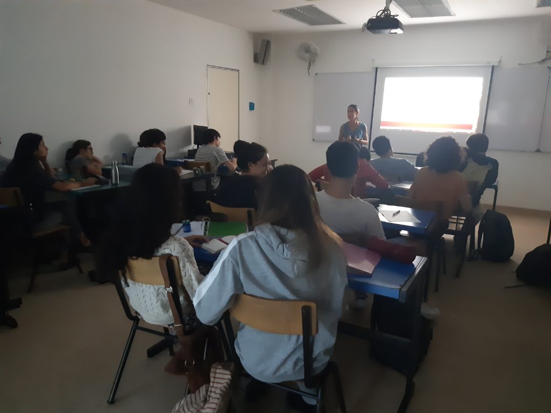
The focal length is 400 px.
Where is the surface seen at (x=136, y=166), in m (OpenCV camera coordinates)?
(-1.51, -0.43, 4.30)

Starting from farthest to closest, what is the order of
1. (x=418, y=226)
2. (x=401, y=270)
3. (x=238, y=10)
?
1. (x=238, y=10)
2. (x=418, y=226)
3. (x=401, y=270)

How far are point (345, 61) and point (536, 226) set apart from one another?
3.87 metres

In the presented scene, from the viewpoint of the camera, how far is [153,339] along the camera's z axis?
8.10 feet

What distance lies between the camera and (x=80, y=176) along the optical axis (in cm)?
395

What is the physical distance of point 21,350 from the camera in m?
2.33

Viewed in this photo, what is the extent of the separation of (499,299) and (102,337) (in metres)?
2.84

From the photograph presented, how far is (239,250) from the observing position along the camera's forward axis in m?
1.32

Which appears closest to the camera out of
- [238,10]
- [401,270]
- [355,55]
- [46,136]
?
[401,270]

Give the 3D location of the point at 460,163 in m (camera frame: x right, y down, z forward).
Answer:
(1.66, -0.38, 3.56)

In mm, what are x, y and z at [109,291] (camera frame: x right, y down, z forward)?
(-1291, 663, 3090)

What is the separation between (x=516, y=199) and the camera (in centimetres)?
597

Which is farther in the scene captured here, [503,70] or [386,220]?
[503,70]

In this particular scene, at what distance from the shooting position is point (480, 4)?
4.77 metres

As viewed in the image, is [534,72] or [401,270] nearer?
[401,270]

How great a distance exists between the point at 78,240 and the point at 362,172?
2.65 metres

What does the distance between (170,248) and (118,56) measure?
391 centimetres

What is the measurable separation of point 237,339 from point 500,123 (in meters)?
5.79

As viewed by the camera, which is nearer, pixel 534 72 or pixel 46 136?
pixel 46 136

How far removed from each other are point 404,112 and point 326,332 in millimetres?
5811

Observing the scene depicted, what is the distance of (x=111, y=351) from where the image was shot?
2322mm

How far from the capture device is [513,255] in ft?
13.0

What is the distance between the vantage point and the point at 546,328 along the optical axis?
2.64m
